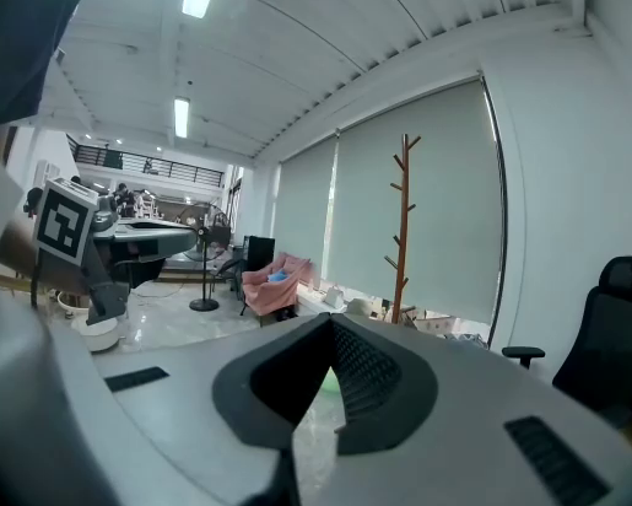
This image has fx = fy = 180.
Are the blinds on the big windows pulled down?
Yes, the blinds are pulled down over most of the windows.
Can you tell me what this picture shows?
It shows a wide-angle view over a gripper in a white, high-ceilinged room with large covered windows, a wooden coat stand, some chairs and a black-and-white square marker on a device at the left.
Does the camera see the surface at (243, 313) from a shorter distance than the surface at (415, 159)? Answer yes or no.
No.
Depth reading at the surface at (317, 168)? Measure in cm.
270 centimeters.
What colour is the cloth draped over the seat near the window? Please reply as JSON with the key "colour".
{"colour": "pink"}
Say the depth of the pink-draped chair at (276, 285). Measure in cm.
223 centimeters.
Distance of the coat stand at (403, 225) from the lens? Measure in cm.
86 centimeters.
